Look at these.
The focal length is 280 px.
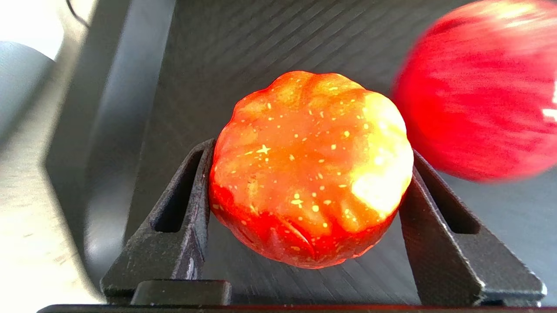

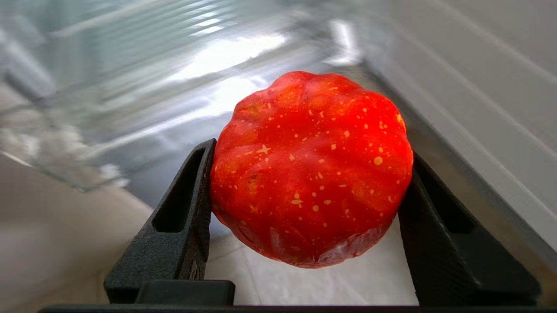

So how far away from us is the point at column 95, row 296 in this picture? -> Approximately 110.9 centimetres.
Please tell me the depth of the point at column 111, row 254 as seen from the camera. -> 95.1 centimetres.
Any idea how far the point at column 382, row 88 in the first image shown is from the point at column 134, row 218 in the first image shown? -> Looks like 19.3 centimetres.
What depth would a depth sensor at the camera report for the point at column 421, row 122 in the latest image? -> It's 33.7 centimetres away.
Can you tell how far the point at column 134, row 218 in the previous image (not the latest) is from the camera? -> About 18.9 centimetres from the camera.
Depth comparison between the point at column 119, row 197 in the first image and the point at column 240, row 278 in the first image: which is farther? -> I think the point at column 119, row 197 in the first image.
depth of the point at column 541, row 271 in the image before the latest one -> Roughly 14.9 centimetres from the viewpoint.
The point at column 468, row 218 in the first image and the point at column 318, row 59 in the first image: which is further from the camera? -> The point at column 318, row 59 in the first image is the more distant one.
